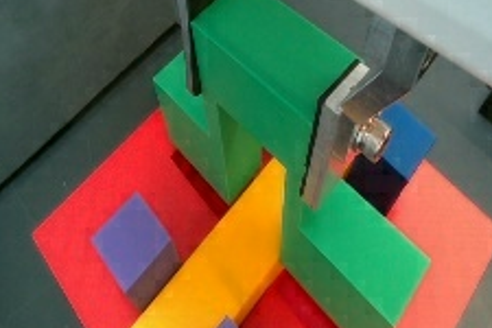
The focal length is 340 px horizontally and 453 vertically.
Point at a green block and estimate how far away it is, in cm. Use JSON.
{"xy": [357, 265], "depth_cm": 16.2}
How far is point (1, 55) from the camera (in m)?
0.290
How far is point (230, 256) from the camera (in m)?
0.197
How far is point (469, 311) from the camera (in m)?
0.264
